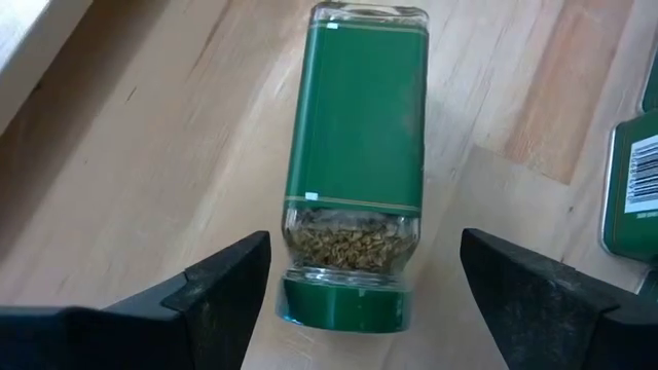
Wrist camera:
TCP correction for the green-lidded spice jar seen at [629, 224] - Right 9.9 centimetres; up 0.2 centimetres
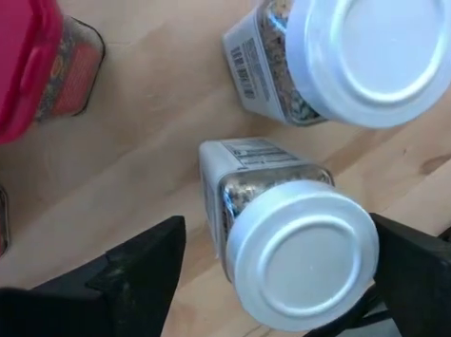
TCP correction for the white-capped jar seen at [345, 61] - Right 1.4 centimetres; up 5.6 centimetres
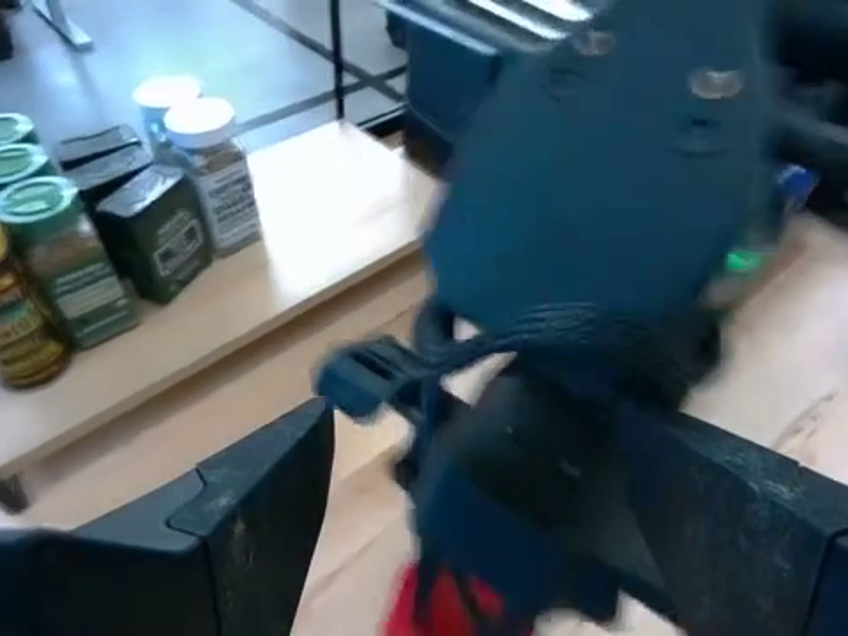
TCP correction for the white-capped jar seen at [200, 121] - Left 15.7 centimetres; up 5.2 centimetres
